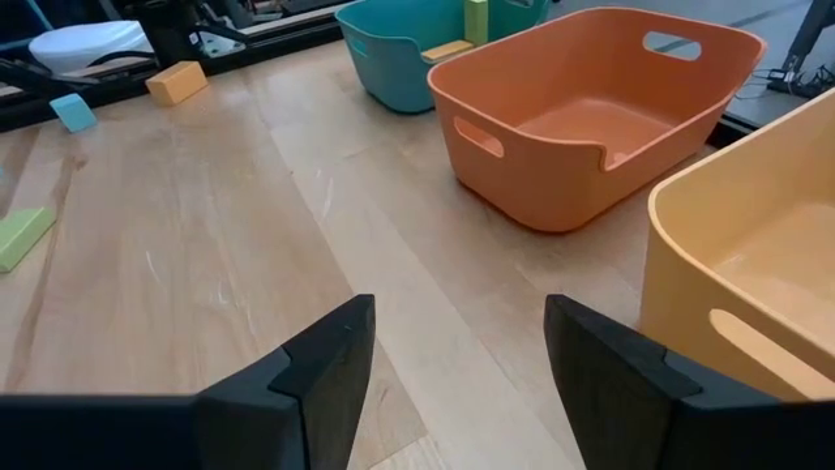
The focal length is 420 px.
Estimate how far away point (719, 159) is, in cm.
19.0
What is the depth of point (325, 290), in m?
0.264
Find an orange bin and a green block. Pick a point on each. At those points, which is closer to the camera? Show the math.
Orange bin: at (576, 110), depth ≈ 38.4 cm
Green block: at (24, 226), depth ≈ 32.5 cm
Compare the depths: 32.5 < 38.4
Answer: green block
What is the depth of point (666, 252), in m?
0.160
